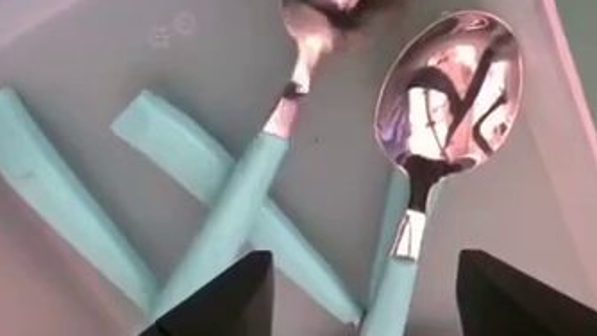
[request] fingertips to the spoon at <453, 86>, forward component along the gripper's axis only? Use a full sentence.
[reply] The gripper's remaining advance to be level with the spoon at <453, 86> is 6.1 centimetres.
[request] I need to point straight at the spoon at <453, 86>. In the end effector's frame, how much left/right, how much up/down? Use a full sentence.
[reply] Move the gripper 2.4 centimetres to the right and 2.5 centimetres up.
